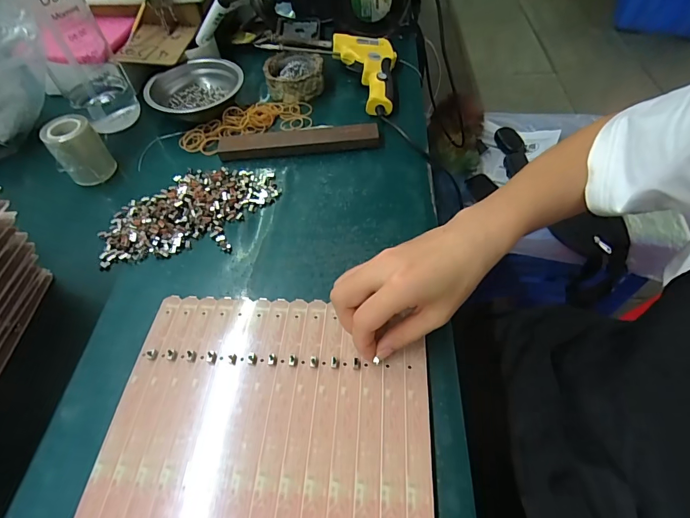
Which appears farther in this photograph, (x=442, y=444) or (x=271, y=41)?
(x=271, y=41)

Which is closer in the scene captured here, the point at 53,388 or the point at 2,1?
the point at 2,1

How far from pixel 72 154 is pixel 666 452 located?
586 mm

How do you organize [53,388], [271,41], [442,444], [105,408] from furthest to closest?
[271,41] > [53,388] > [105,408] > [442,444]

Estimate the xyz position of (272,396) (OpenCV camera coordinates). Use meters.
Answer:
(-0.056, 0.106, 0.303)

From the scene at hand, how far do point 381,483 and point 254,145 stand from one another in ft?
1.276

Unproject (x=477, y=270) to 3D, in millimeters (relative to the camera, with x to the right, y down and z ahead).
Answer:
(94, 8, 278)

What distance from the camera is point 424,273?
264 millimetres

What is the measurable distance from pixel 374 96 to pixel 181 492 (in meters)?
0.460

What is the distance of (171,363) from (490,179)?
83.1cm

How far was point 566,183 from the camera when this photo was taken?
32.8 cm

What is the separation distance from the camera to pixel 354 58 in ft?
1.805

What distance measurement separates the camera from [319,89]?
1.822 ft

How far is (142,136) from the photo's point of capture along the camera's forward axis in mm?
605

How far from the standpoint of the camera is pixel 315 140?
0.478 metres

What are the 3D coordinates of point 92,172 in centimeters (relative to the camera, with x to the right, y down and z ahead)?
(-30.1, -10.3, 46.5)

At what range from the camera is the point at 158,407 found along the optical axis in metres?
0.305

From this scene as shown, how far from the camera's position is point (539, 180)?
32.8 cm

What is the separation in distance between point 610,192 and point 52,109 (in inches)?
30.42

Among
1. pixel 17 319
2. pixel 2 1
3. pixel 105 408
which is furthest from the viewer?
pixel 2 1

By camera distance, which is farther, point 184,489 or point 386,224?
point 386,224

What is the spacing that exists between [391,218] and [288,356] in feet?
0.590

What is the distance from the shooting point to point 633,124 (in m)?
0.314
